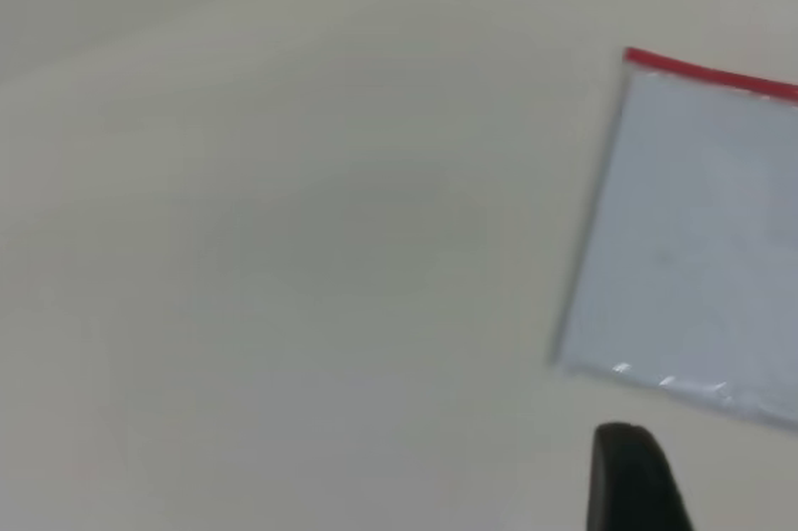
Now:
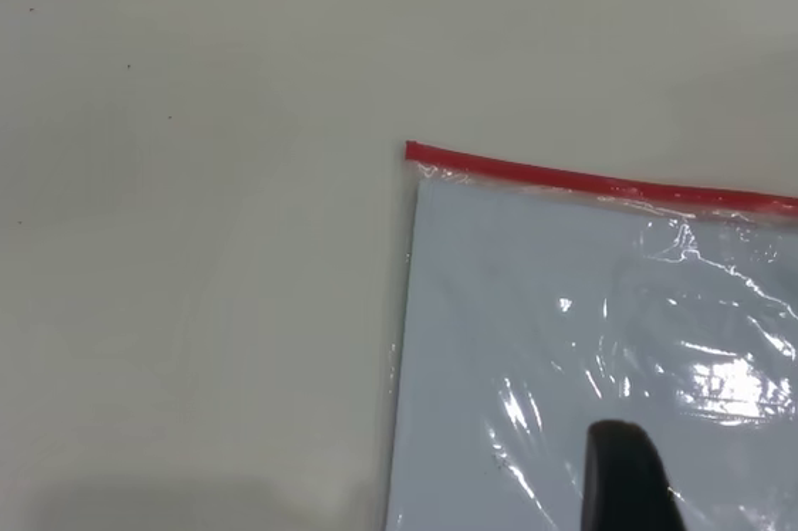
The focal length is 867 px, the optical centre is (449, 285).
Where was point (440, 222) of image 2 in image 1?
[645, 104]
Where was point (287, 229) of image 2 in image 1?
[532, 97]
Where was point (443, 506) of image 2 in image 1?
[617, 291]
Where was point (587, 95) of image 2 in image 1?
[778, 28]
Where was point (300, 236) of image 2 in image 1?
[540, 103]
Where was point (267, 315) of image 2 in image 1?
[510, 150]
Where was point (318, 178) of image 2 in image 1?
[559, 67]
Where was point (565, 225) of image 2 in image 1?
[745, 116]
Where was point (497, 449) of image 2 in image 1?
[665, 262]
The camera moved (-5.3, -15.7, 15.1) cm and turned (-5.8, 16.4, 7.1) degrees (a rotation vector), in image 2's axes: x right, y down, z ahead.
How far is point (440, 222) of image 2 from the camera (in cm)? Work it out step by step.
In image 1: (645, 104)
Lens distortion: small
Without the rotation = (645, 104) rotated by (5.8, -16.4, -7.1) degrees = (366, 6)
Shift in y = 6 − 222 = -216 px
Pixels from centre = 6 − 285 = -279 px
Depth = (focal length × move down − pixels from centre × move ahead) / shift = (867 × (-15.7) − (-279) × 15.1) / (-216) = (-13611.9 − (-4212.9)) / (-216) = -9399 / (-216) = 43.5 cm
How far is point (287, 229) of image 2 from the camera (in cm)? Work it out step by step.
In image 1: (532, 97)
Lens distortion: small
Without the rotation = (532, 97) rotated by (5.8, -16.4, -7.1) degrees = (250, 5)
Shift in y = 5 − 229 = -224 px
Pixels from centre = 5 − 285 = -280 px
Depth = (focal length × move down − pixels from centre × move ahead) / shift = (867 × (-15.7) − (-280) × 15.1) / (-224) = (-13611.9 − (-4228)) / (-224) = -9383.9 / (-224) = 41.9 cm
